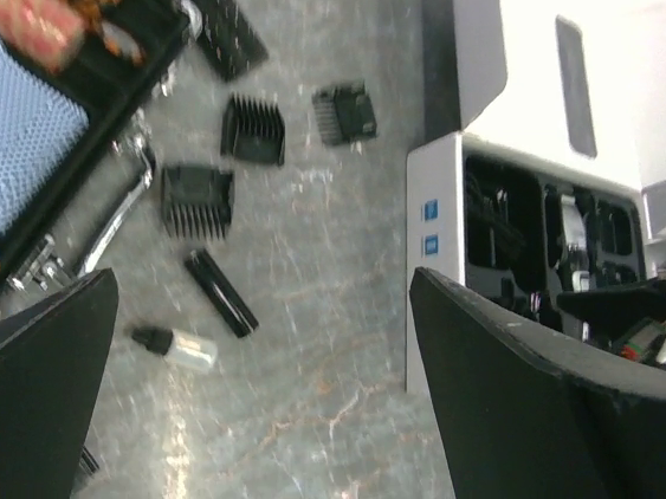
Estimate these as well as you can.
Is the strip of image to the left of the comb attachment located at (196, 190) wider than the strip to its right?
No
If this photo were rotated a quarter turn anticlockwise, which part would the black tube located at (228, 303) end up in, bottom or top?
Bottom
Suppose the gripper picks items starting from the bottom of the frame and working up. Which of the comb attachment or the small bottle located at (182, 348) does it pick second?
The comb attachment
